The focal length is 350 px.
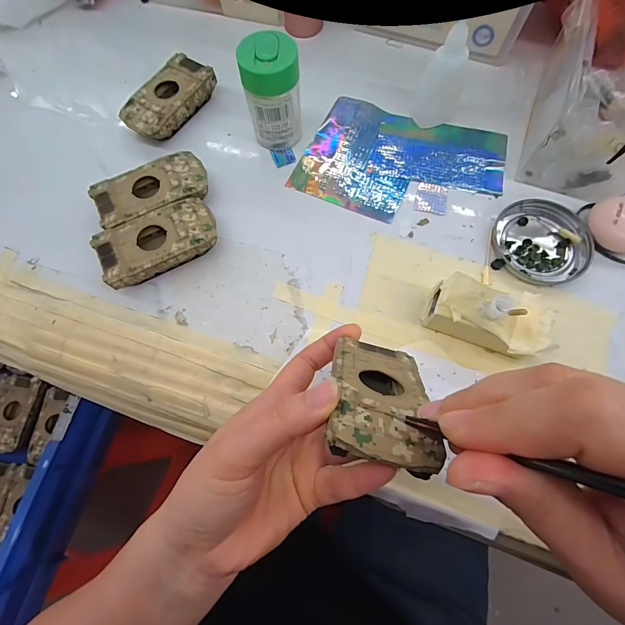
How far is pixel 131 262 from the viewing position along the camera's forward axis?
0.282 m

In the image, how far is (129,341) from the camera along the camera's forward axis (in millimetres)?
278

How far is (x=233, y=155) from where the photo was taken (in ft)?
1.128

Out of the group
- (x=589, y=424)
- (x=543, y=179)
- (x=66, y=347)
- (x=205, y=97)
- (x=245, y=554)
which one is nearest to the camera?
(x=589, y=424)

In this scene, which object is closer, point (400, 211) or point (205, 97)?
point (400, 211)

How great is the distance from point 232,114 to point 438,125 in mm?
213

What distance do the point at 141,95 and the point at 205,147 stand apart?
0.078 m

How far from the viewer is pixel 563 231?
302mm

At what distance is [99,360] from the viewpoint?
0.275 meters

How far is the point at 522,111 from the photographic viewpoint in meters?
0.350

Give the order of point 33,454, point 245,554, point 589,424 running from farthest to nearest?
point 33,454
point 245,554
point 589,424

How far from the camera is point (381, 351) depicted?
0.708 ft

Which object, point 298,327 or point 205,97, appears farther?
point 205,97

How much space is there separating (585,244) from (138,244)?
37.8 centimetres

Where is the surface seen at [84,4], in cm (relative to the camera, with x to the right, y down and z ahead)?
(-27.7, -37.4, 42.2)

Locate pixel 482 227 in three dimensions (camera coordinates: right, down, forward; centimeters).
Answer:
(15.0, -7.5, 30.7)

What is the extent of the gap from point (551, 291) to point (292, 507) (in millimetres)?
261

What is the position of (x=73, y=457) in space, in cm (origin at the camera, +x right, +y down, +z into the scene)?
(-30.8, 18.7, 44.9)

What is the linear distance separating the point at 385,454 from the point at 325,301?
0.552ft

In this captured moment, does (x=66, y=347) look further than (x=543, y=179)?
No

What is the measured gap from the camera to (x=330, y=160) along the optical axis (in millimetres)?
337

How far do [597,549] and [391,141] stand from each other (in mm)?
340

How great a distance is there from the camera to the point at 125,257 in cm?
28.3
